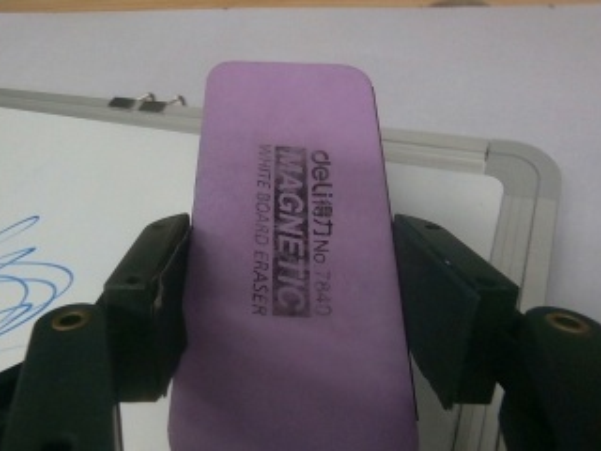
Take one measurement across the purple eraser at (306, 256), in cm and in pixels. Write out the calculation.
Physical size ≈ 4.5 cm
Opposite edges: (190, 256), (393, 256)
Apparent size = 393 − 190 = 203 px
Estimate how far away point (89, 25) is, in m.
0.351
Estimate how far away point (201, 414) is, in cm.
8.0
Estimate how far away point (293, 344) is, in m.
0.083
